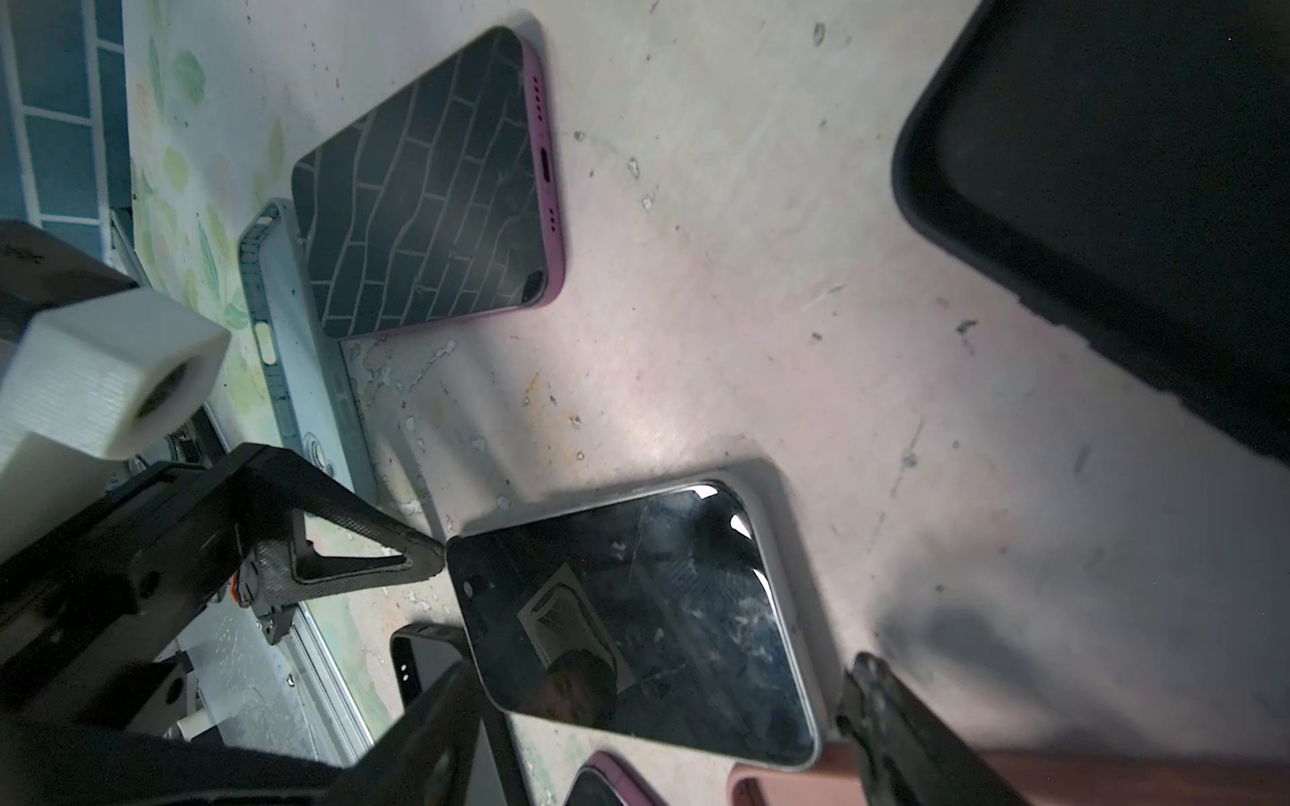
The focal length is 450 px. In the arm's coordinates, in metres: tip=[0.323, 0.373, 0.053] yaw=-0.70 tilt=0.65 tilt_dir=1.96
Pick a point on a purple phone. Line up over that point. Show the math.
Purple phone: pixel (432, 202)
Going straight down, the gripper lands at: (715, 607)
Offset right in the image ≈ -0.104 m
Offset up in the image ≈ 0.107 m
Image right, in the arm's axes = (cos(yaw), sin(yaw)) = (cos(-0.70), sin(-0.70)) = (0.765, -0.644)
Image up, in the arm's axes = (-sin(yaw), cos(yaw)) = (0.644, 0.765)
Move = offset right · image right + offset up · image up = -0.104 · (0.765, -0.644) + 0.107 · (0.644, 0.765) = (-0.011, 0.149) m
Target = tip + move = (0.323, 0.373) + (-0.011, 0.149) = (0.312, 0.522) m
Length of the move = √((-0.011)² + 0.149²) = 0.149 m
Lined up to begin with (within 0.02 m)? 0.149 ≥ 0.02, so no
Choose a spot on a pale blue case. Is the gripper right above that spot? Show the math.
Pale blue case: pixel (299, 350)
Going straight down, the gripper lands at: (715, 607)
Offset right in the image ≈ -0.250 m
Offset up in the image ≈ 0.058 m
Image right, in the arm's axes = (cos(yaw), sin(yaw)) = (cos(-0.70), sin(-0.70)) = (0.765, -0.644)
Image up, in the arm's axes = (-sin(yaw), cos(yaw)) = (0.644, 0.765)
Move = offset right · image right + offset up · image up = -0.250 · (0.765, -0.644) + 0.058 · (0.644, 0.765) = (-0.154, 0.205) m
Target = tip + move = (0.323, 0.373) + (-0.154, 0.205) = (0.169, 0.578) m
Length of the move = √((-0.154)² + 0.205²) = 0.256 m
Lined up (within 0.02 m)? 0.256 ≥ 0.02, so no
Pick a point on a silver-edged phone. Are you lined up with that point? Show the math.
Silver-edged phone: pixel (642, 613)
Going straight down, the gripper lands at: (715, 607)
Offset right in the image ≈ -0.024 m
Offset up in the image ≈ -0.009 m
Image right, in the arm's axes = (cos(yaw), sin(yaw)) = (cos(-0.70), sin(-0.70)) = (0.765, -0.644)
Image up, in the arm's axes = (-sin(yaw), cos(yaw)) = (0.644, 0.765)
Move = offset right · image right + offset up · image up = -0.024 · (0.765, -0.644) + (-0.009) · (0.644, 0.765) = (-0.024, 0.009) m
Target = tip + move = (0.323, 0.373) + (-0.024, 0.009) = (0.299, 0.382) m
Length of the move = √((-0.024)² + 0.009²) = 0.026 m
Lined up (within 0.02 m)? 0.026 ≥ 0.02, so no
